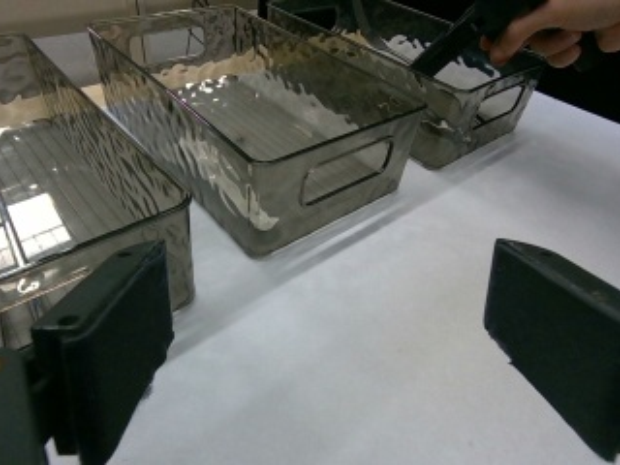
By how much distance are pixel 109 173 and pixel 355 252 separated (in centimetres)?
18.0

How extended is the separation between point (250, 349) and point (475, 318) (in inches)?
5.50

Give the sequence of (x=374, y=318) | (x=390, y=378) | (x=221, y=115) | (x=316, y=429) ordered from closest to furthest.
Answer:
(x=316, y=429) → (x=390, y=378) → (x=374, y=318) → (x=221, y=115)

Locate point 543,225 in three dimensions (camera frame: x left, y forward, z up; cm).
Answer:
(-18.7, 34.2, 0.5)

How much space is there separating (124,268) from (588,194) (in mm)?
420

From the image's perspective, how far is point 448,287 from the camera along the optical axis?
0.28 m

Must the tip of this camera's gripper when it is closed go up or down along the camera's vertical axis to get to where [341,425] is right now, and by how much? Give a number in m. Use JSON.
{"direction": "down", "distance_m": 0.087}

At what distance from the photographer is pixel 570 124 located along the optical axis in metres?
0.49

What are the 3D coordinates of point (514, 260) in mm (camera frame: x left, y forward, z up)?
(-43, 91, -6)

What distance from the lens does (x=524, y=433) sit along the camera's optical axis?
213 millimetres

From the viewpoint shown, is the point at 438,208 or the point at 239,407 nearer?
the point at 239,407

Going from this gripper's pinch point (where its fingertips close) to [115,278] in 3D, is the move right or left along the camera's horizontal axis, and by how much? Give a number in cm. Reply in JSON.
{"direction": "left", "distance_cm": 4.2}

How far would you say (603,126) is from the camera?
493mm

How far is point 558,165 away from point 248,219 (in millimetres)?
329

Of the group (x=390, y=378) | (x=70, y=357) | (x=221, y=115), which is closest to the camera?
(x=70, y=357)

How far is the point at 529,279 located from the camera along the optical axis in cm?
8.7

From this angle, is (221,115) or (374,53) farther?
(221,115)

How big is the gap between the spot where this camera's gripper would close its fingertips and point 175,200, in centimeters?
12.7

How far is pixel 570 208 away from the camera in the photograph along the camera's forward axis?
365 mm

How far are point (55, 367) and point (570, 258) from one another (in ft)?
1.13

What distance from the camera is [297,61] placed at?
0.39 meters

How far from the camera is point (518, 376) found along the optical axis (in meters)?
0.24

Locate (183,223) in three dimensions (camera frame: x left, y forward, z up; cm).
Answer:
(6.1, 20.1, 0.4)

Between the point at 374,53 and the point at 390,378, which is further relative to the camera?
the point at 374,53

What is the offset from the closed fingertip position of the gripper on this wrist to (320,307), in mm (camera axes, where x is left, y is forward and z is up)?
(0, 143, -38)

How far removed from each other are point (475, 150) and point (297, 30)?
0.721ft

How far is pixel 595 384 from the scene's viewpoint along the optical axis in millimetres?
73
